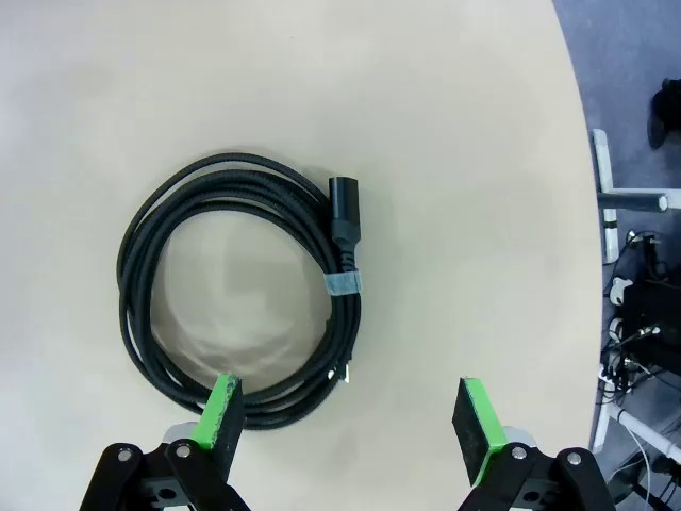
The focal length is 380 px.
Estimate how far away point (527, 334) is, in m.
0.228
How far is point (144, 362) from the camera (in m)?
0.179
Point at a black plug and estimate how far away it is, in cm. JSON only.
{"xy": [344, 191], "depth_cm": 18.0}
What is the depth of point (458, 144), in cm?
20.3
